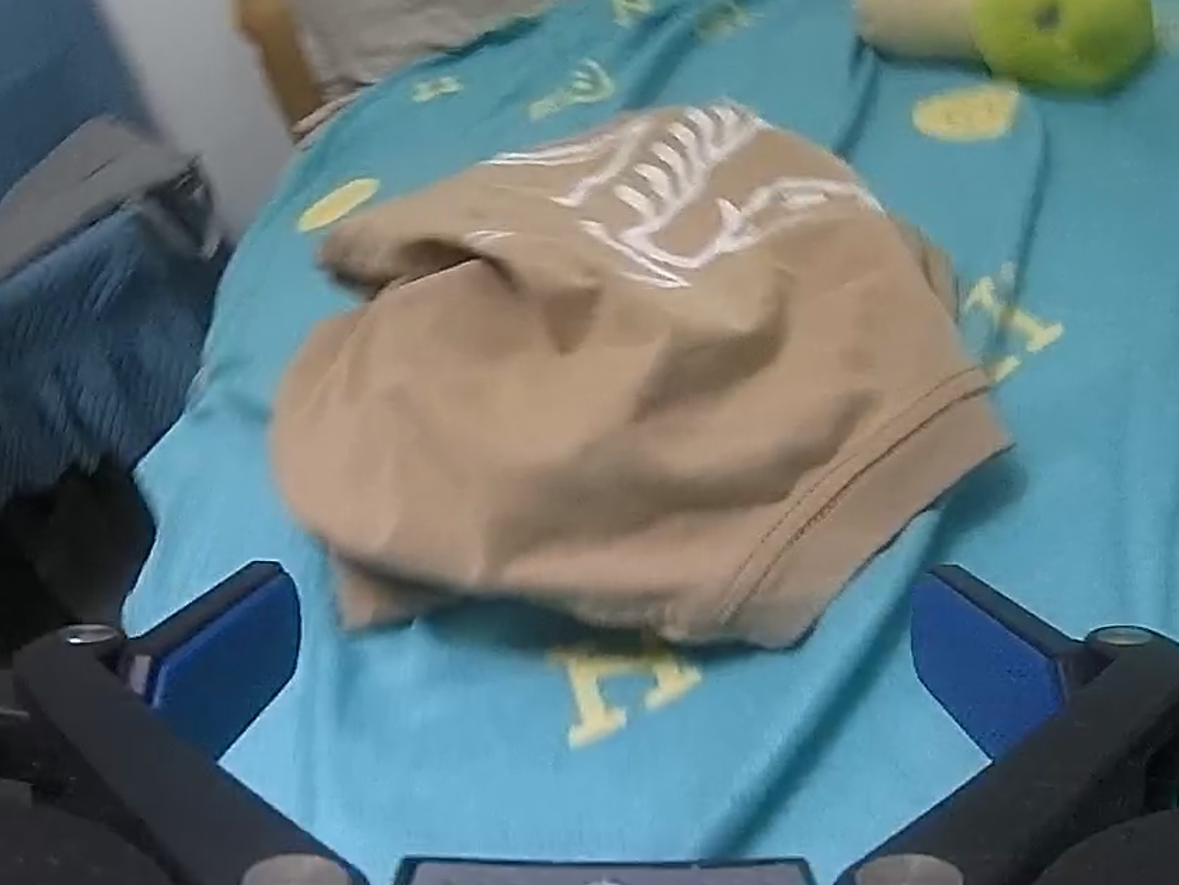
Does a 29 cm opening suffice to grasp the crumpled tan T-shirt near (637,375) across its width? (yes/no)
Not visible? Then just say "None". Yes.
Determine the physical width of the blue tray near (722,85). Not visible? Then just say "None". None
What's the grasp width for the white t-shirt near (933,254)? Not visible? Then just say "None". None
